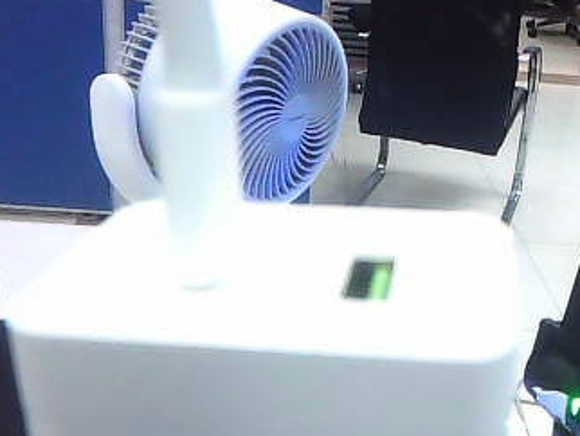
how far away is the point at 209,303 from the camera in this shot
Use millimetres.

73

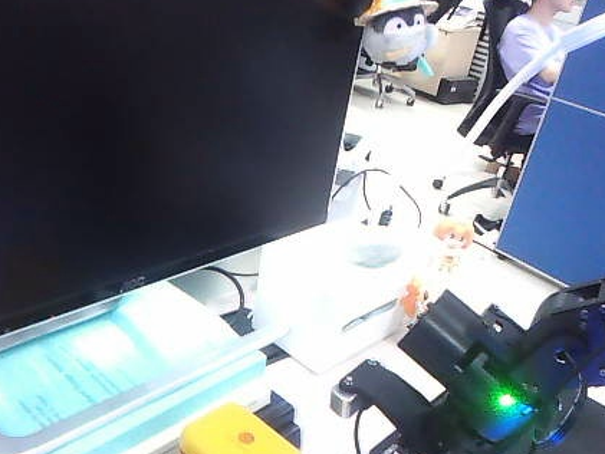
how far away is the point at 13,341 from the camera in this shot
Use millimetres.

577

